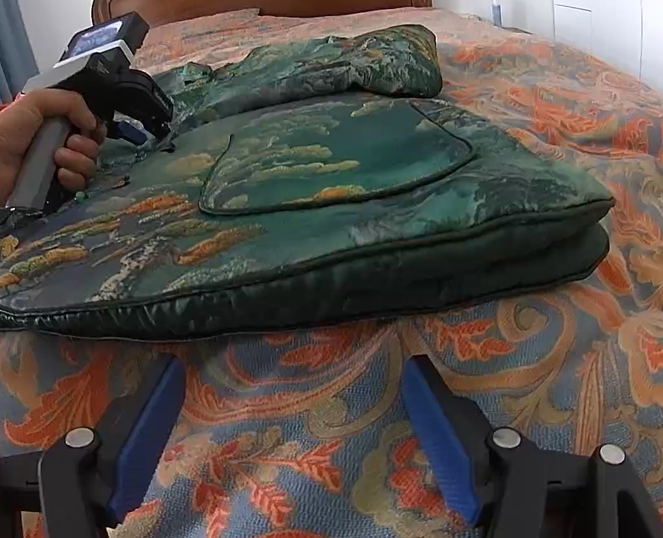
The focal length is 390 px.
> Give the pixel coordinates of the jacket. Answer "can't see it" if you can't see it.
(301, 208)
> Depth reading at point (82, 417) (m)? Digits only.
0.124
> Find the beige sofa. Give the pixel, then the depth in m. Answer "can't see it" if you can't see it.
can't see it
